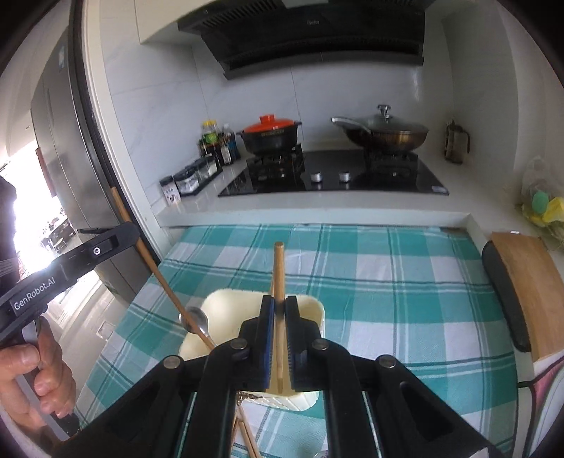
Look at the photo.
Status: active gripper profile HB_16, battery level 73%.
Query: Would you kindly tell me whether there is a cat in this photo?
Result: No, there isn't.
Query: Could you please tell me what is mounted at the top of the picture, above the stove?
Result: It is a black range hood.
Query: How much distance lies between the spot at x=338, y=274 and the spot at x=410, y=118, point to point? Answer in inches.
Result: Approx. 34.2 in
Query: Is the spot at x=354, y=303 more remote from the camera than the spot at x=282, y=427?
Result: Yes
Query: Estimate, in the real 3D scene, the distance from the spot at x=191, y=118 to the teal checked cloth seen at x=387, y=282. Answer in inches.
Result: Approx. 41.3 in
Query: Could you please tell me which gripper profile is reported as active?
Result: The active gripper profile is HB_16.
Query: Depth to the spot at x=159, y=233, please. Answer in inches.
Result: Approx. 29.8 in
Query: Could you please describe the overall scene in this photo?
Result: This is a kitchen with a counter covered by a teal and white checked cloth, on which a cream-coloured container holds utensils. Behind it, a black stove with two pieces of cookware sits beneath a dark range hood. A black gripper reaches in from the bottom, and a hand holds a black device labelled Insta360 at the left.
